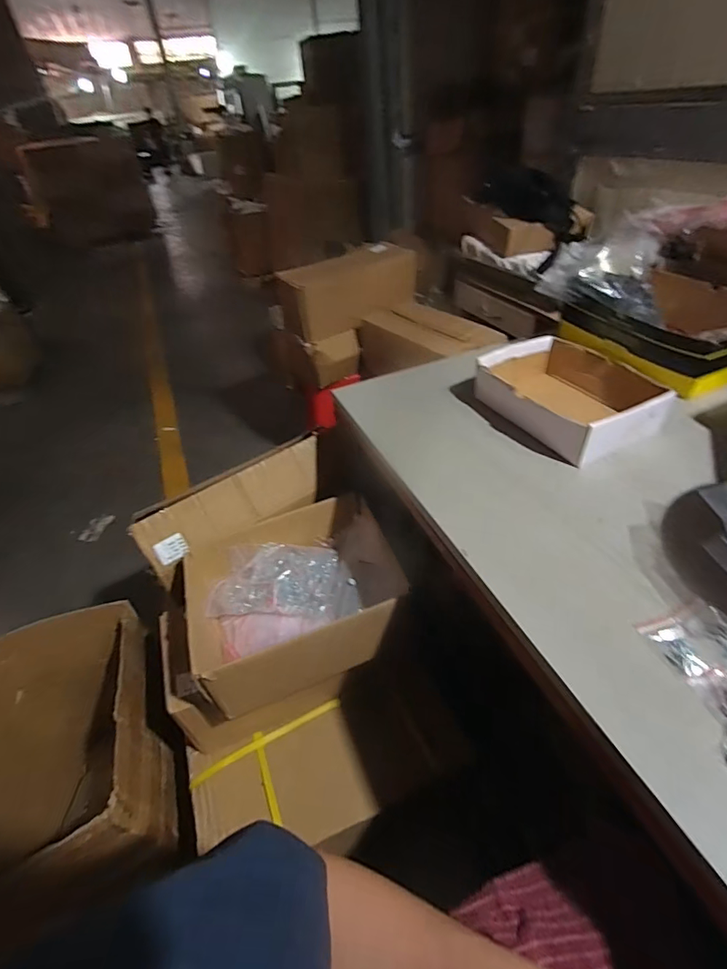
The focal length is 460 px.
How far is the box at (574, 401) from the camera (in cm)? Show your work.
Endpoints: (486, 352), (643, 440)
Actual size ≈ 27.5 cm
Size in pixels = √((643 − 486)² + (440 − 352)²) = 180 px
Depth = focal length × actual size ÷ size in pixels = 460 × 27.5 ÷ 180 = 70.3 cm
